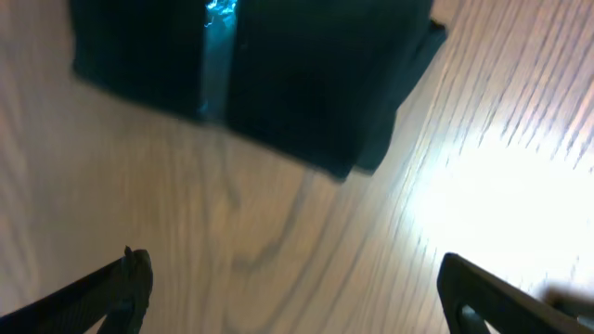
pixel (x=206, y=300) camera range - 243 millimetres
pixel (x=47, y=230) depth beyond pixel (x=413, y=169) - 75 millimetres
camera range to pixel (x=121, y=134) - 210 millimetres
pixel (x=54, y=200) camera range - 241 millimetres
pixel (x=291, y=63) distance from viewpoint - 151 millimetres
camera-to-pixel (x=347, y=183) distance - 190 millimetres
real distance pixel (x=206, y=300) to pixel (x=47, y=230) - 149 millimetres
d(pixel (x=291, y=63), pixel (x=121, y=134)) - 137 millimetres
